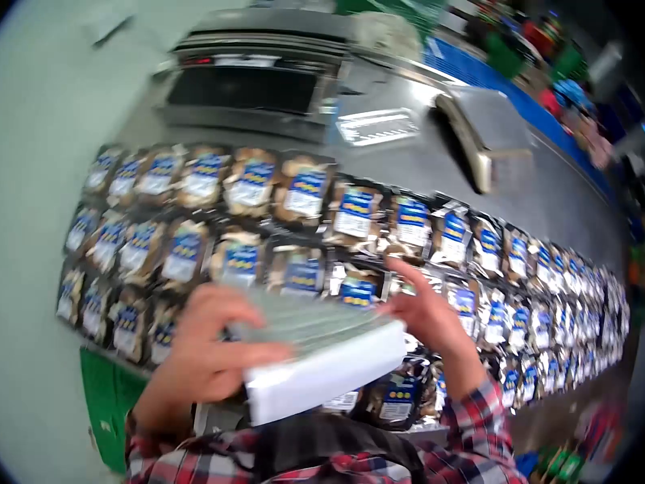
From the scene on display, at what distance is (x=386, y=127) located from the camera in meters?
0.60

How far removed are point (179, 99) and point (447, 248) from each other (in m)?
0.80

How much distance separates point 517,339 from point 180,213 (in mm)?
875

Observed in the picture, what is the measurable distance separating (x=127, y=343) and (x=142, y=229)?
258mm

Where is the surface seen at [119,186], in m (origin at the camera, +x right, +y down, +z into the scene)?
(-0.494, -0.139, 0.447)

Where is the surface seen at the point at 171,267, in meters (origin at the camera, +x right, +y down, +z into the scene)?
(-0.298, 0.051, 0.425)

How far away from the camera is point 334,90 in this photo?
0.54m

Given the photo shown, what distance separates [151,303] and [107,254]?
0.603ft

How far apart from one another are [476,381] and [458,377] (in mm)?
30

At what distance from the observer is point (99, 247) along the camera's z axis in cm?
41.6

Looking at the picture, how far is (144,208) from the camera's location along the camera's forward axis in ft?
1.48

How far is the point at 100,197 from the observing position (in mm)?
438

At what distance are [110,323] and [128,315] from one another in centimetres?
6.4

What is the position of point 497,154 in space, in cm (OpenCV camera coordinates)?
(50.4, -25.0, 55.0)

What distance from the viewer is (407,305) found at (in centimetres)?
29.2

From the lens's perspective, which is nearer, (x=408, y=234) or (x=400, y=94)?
(x=408, y=234)

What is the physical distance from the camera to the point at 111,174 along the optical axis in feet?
1.48

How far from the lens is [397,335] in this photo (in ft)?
0.79

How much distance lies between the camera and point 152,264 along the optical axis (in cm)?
42.4
